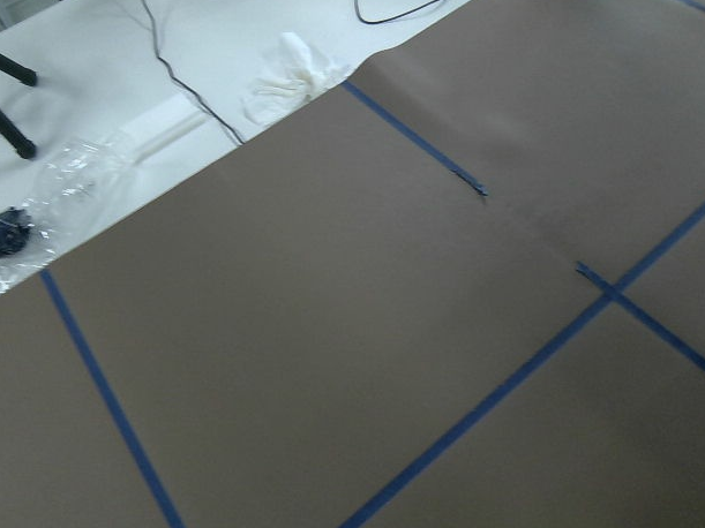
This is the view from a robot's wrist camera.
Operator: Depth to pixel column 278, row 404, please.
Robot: 0.458 meters, roughly.
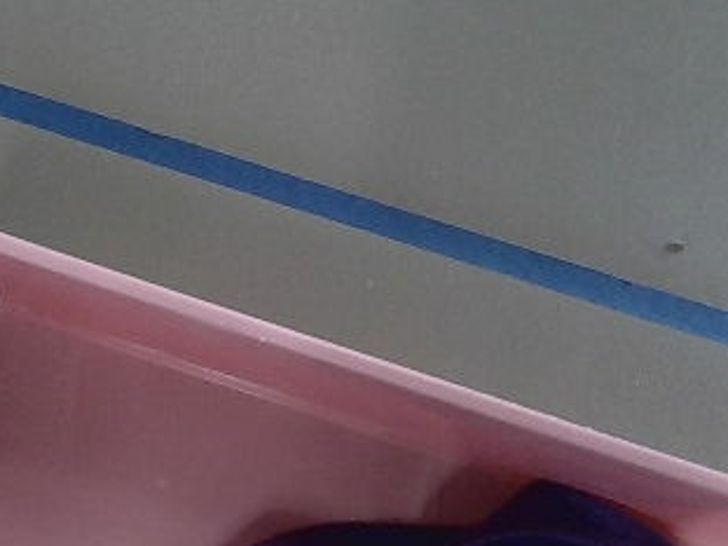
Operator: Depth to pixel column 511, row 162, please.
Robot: 0.355 meters, roughly.
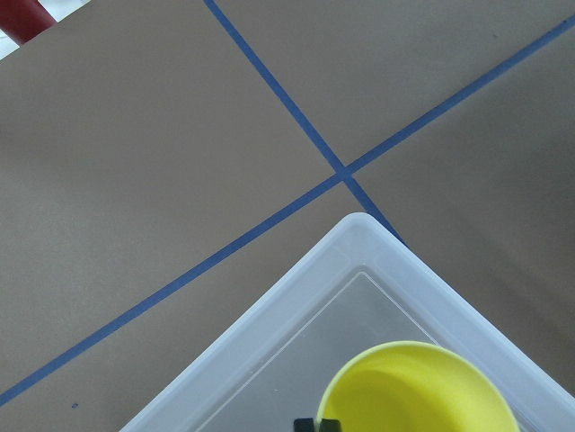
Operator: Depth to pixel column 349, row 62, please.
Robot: 0.438 meters, roughly.
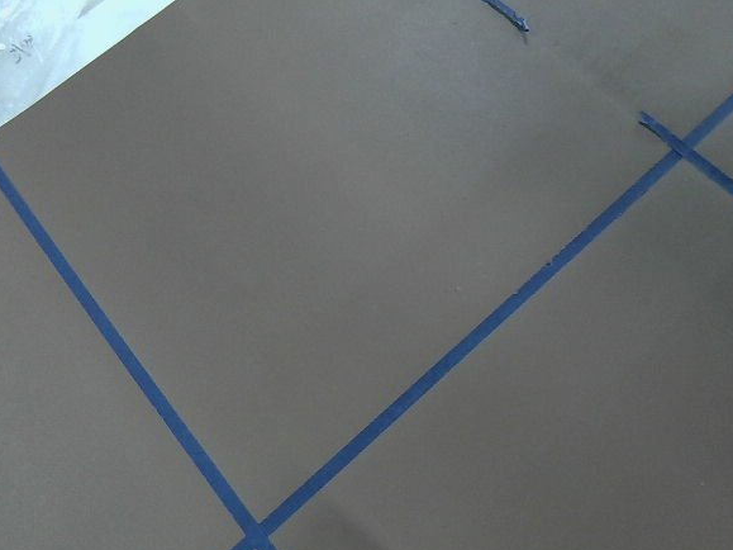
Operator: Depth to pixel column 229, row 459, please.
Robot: 0.391 meters, roughly.
